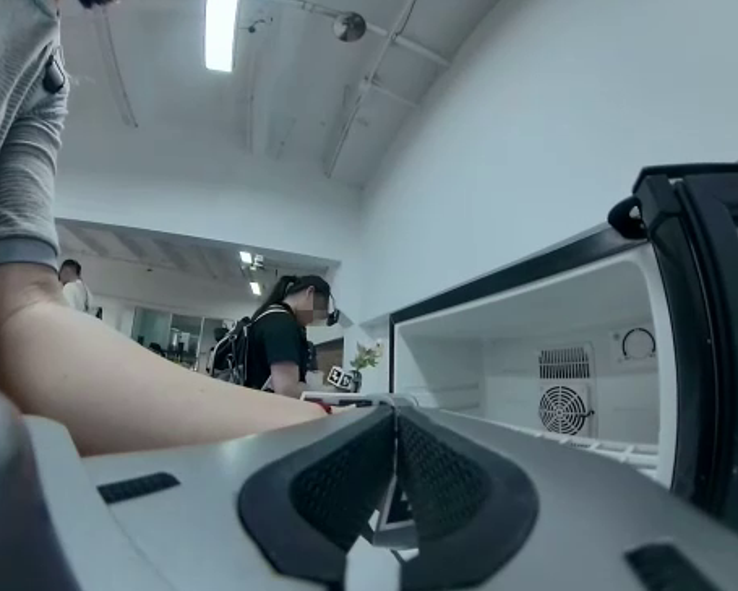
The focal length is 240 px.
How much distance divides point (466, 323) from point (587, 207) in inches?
23.71

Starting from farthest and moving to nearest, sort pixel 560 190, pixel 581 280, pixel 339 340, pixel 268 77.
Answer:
pixel 339 340 → pixel 268 77 → pixel 560 190 → pixel 581 280

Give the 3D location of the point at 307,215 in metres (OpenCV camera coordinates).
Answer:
(-0.625, -0.803, 2.392)

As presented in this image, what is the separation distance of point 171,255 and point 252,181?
9.064 ft

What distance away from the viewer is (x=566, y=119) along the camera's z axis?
1.864 ft

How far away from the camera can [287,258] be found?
7.963 ft

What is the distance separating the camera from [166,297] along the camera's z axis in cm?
367.8

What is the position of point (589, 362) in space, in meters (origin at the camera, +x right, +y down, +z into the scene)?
(0.317, 0.100, 0.271)

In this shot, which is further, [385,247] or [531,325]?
[385,247]

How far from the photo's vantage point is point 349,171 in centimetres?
245.9

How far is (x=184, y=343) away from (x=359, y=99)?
4317 millimetres

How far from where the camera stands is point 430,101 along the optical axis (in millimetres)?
1440

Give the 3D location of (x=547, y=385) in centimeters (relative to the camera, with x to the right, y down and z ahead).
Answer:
(28.7, 14.9, 32.9)

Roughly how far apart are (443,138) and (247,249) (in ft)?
6.30

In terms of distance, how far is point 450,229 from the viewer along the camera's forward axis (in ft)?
3.80

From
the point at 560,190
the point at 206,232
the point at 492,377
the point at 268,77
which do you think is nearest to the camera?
the point at 492,377

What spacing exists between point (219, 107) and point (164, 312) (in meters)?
3.40

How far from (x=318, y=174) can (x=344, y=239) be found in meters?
0.81

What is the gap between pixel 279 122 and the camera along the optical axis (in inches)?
79.91

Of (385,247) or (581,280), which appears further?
(385,247)

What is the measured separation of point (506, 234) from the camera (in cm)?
82.6

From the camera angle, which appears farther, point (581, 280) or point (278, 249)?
point (278, 249)

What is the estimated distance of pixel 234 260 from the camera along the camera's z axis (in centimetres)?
395.9
